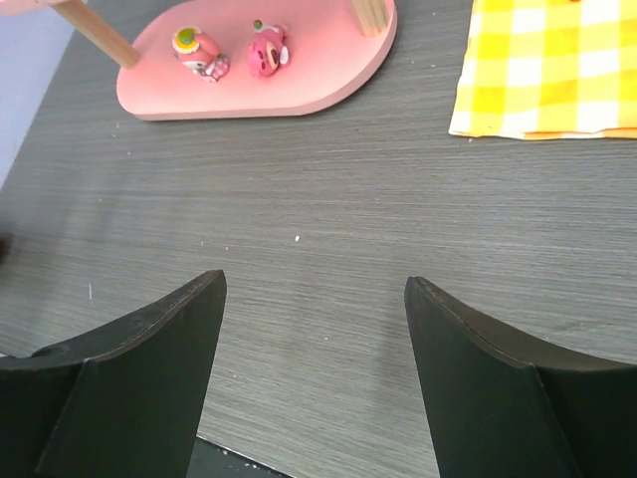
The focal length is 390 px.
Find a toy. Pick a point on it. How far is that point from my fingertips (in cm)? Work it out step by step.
Where the fingertips would meet: at (312, 285), depth ≈ 14.9 cm
Toy: at (269, 54), depth ≈ 38.9 cm
Ahead = object depth - fingertip depth = 38.9 - 14.9 = 24.0 cm
Right of the fingertips ≈ -4.8 cm
Down from the fingertips ≈ -20.3 cm
Distance = √(ahead² + right² + down²) = √(24.0² + (-4.8)² + (-20.3)²) = 31.8 cm
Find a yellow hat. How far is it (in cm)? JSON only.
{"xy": [184, 44], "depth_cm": 39.4}
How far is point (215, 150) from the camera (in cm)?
44.9
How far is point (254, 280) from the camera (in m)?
0.37
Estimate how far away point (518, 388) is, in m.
0.07
